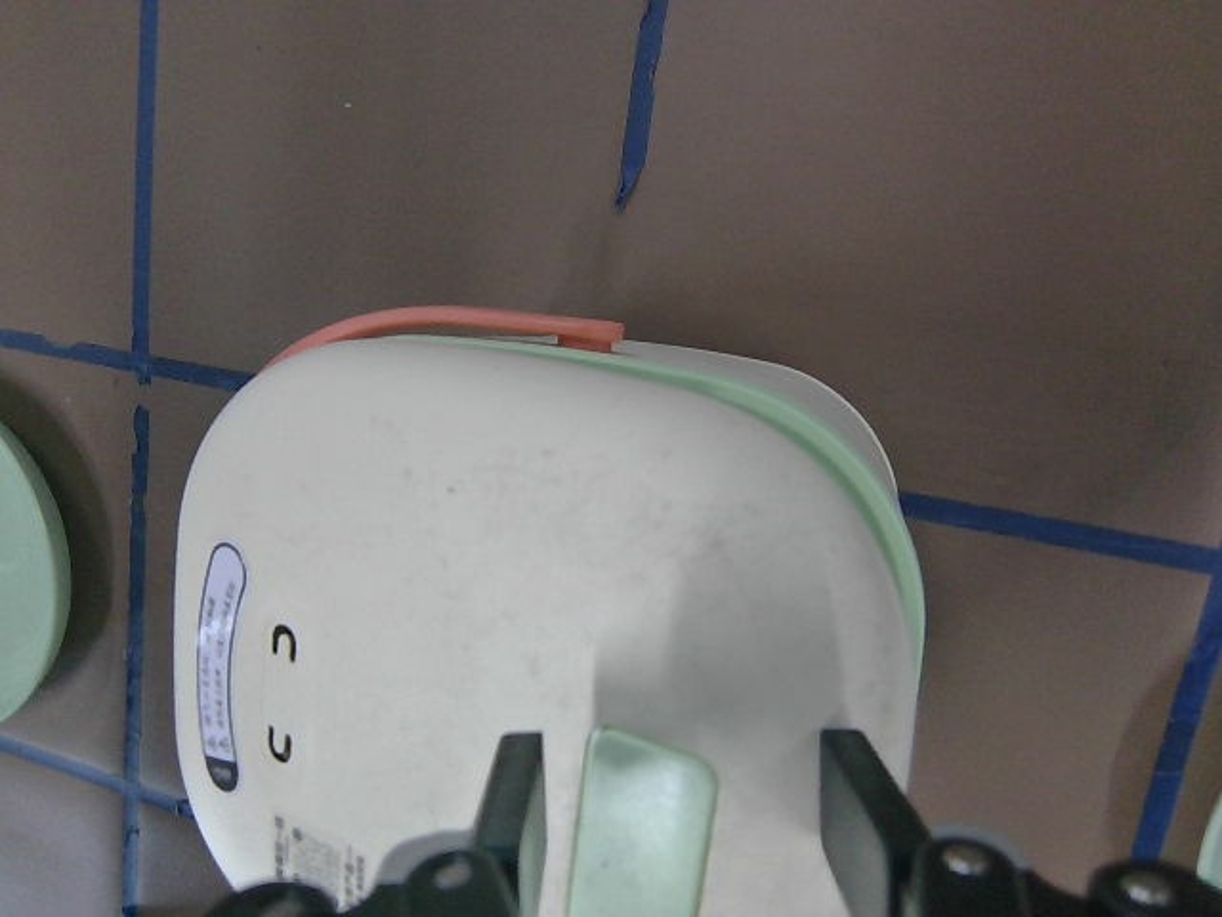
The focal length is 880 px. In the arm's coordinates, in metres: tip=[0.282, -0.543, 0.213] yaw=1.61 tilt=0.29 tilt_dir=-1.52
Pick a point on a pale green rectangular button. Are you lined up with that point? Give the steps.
Pale green rectangular button: pixel (644, 828)
Spot straight below the gripper: (711, 724)
Error right in the picture ≈ -0.014 m
Error up in the picture ≈ -0.022 m
Picture right, in the arm's axes = (cos(yaw), sin(yaw)) = (cos(1.61), sin(1.61)) = (-0.039, 0.999)
Picture up, in the arm's axes = (-sin(yaw), cos(yaw)) = (-0.999, -0.039)
Move = error right * picture right + error up * picture up = -0.014 * (-0.039, 0.999) + (-0.022) * (-0.999, -0.039) = (0.023, -0.013) m
Goal = tip + move = (0.282, -0.543) + (0.023, -0.013) = (0.305, -0.556) m
Length of the move = sqrt(0.023^2 + (-0.013)^2) = 0.026 m
Lined up (within 0.02 m)? 0.026 >= 0.02, so no
